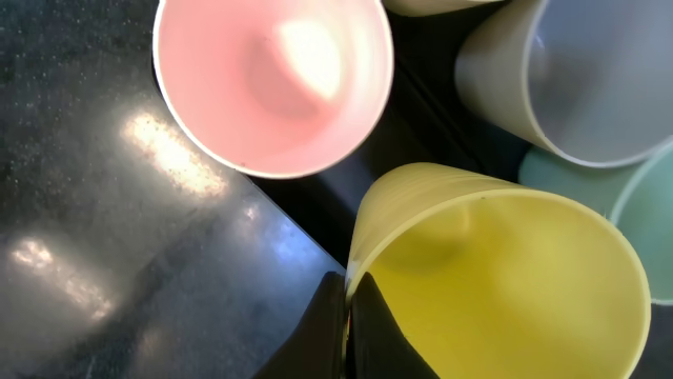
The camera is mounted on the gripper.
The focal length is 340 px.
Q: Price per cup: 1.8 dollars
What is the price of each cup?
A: 1.8 dollars
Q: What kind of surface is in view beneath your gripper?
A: A dark, glossy countertop
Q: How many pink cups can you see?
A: You can see one pink cup.
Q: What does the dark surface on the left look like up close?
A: It is speckled with small light flecks and has shiny reflections.
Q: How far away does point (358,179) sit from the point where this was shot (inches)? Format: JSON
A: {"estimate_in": 8.3}
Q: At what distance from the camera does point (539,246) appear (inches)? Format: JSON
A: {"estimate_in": 4.8}
